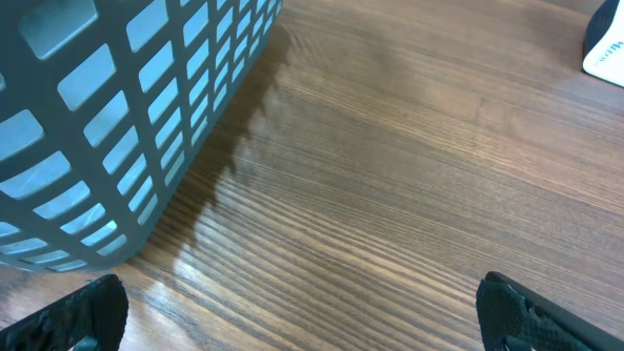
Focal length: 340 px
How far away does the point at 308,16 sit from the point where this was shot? Approximately 43.8 cm
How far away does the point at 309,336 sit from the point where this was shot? Approximately 23.7 cm
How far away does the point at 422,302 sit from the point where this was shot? Approximately 26.1 cm
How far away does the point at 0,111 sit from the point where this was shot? Approximately 9.1 cm
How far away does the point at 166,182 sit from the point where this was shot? Approximately 23.1 cm
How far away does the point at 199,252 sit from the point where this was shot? Approximately 25.6 cm
